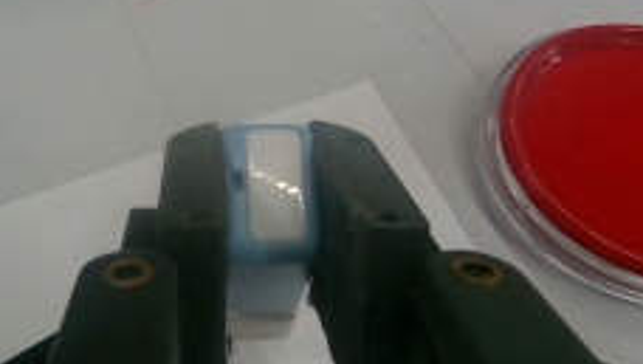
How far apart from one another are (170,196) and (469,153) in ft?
0.40

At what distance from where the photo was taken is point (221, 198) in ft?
0.27

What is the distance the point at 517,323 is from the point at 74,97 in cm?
15.3

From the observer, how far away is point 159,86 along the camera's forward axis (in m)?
0.18

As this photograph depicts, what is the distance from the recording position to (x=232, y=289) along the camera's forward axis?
0.10 metres

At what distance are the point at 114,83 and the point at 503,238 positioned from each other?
120 millimetres

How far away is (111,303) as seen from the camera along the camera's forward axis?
0.207 ft

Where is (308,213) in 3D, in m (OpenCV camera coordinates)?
(-0.002, 0.004, 0.092)

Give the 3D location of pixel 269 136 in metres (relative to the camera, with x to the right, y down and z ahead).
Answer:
(-0.008, -0.007, 0.096)

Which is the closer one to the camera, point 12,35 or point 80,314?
point 80,314

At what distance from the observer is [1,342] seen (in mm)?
144

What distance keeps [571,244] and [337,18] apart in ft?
0.32

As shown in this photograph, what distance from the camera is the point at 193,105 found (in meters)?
0.18

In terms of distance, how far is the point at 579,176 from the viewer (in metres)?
0.17

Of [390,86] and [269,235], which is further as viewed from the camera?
[390,86]

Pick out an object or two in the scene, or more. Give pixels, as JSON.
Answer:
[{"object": "little blue-and-clear bottle", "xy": [269, 213]}]

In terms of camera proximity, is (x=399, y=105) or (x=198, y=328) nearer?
(x=198, y=328)

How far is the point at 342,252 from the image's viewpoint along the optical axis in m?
0.08
